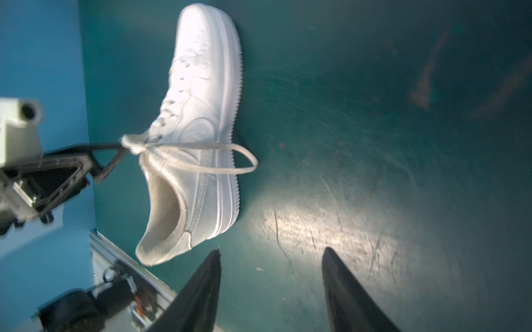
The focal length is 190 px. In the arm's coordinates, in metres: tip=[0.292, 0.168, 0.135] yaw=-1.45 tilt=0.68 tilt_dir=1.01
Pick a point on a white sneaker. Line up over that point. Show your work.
White sneaker: pixel (185, 145)
Going straight down, the gripper lands at: (327, 195)
Error right in the image ≈ -0.125 m
Error up in the image ≈ 0.050 m
Image right, in the arm's axes = (cos(yaw), sin(yaw)) = (cos(-1.45), sin(-1.45)) = (0.121, -0.993)
Image up, in the arm's axes = (-sin(yaw), cos(yaw)) = (0.993, 0.121)
Move = error right × image right + error up × image up = -0.125 × (0.121, -0.993) + 0.050 × (0.993, 0.121) = (0.035, 0.130) m
Goal = tip + move = (0.292, 0.168) + (0.035, 0.130) = (0.327, 0.298) m
Distance to move = √(0.035² + 0.130²) = 0.135 m
Lined up before moving (within 0.02 m)? 0.135 ≥ 0.02, so no
